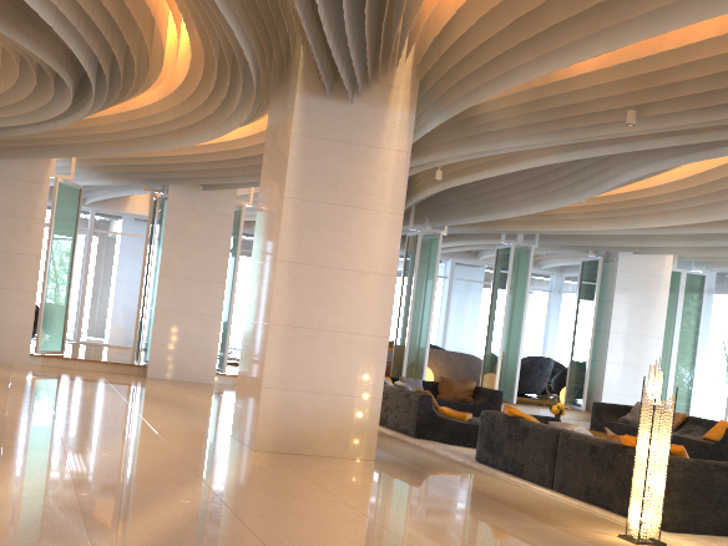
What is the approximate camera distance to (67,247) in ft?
66.9

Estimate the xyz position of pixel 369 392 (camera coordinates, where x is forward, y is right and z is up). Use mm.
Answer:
(11068, 54, -1198)

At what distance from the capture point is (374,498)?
8.56 metres

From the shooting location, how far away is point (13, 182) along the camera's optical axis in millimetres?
19499

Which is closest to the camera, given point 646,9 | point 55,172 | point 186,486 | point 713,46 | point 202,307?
point 646,9

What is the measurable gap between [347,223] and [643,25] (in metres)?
4.04

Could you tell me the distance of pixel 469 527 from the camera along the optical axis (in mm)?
7699

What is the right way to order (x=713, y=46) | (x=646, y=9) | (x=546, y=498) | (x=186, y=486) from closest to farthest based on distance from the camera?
1. (x=646, y=9)
2. (x=186, y=486)
3. (x=713, y=46)
4. (x=546, y=498)

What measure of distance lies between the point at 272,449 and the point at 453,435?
11.5 ft

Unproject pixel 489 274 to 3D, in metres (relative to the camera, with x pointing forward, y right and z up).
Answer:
(30.23, 3.39, -0.06)

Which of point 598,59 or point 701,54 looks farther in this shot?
point 598,59

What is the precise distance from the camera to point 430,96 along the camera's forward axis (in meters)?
11.4

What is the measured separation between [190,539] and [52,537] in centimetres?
79

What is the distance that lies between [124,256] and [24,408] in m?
15.5

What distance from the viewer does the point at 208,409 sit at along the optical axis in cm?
1475

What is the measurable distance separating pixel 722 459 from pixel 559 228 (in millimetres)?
6309

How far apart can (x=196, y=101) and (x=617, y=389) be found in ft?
41.0

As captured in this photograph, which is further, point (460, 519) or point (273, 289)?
point (273, 289)

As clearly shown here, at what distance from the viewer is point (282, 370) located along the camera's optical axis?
1080 centimetres

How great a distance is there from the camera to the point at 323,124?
36.0 feet

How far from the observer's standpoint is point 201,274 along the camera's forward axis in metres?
20.2

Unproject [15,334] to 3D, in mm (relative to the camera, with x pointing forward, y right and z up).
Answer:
(19456, -6210, -1098)

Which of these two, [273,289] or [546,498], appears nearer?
[546,498]
